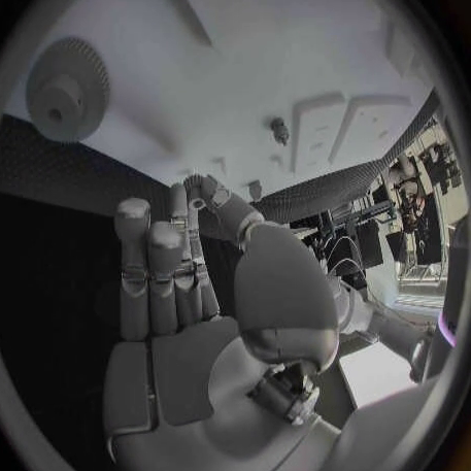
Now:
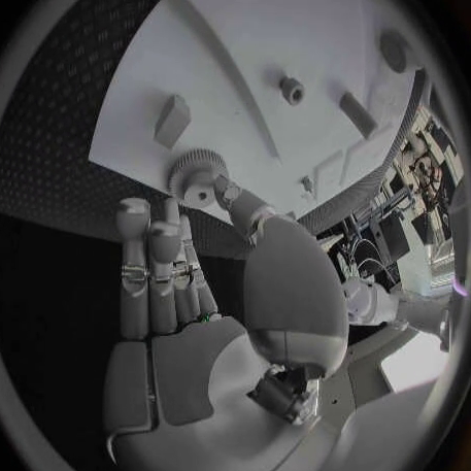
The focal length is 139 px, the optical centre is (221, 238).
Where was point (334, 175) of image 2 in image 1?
[325, 136]
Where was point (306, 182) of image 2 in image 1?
[278, 127]
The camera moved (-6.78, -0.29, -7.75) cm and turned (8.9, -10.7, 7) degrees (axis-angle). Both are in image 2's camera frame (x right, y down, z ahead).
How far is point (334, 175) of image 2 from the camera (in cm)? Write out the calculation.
Match in image 1: (325, 136)
Lens distortion: too large to triangulate
Depth by eye ≈ 18.4 cm
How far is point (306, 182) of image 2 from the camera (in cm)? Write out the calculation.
Match in image 1: (278, 127)
Lens distortion: too large to triangulate
Depth by eye ≈ 18.3 cm
